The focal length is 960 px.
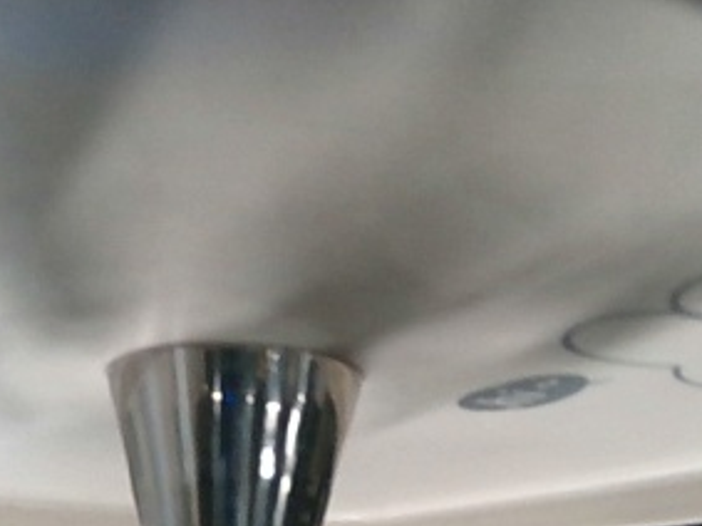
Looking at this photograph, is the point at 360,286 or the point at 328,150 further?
the point at 360,286

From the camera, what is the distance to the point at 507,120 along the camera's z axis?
3.14 inches

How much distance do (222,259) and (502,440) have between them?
0.111 meters

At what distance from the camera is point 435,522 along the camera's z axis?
0.311 meters

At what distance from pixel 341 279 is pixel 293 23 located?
0.049 meters

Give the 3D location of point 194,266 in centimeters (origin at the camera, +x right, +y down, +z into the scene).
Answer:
(-1.8, 0.1, 10.8)

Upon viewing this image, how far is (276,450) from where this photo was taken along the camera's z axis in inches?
5.36

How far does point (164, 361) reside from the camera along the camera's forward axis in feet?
0.450

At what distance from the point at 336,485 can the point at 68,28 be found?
21.1cm

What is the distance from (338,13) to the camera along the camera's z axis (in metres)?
0.066

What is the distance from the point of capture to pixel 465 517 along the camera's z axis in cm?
29.9

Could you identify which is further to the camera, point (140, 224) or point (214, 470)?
point (214, 470)

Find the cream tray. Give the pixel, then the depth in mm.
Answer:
(239, 75), 73 mm

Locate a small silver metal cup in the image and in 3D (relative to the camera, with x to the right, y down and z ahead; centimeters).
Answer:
(234,485), at (-1.7, 3.2, 13.4)

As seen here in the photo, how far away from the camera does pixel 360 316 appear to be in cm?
12.6

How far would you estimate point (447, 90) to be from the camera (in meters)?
0.076

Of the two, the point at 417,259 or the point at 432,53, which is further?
the point at 417,259

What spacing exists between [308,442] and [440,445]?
0.074 metres

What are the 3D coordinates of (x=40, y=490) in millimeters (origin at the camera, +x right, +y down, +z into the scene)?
(-93, 68, 278)
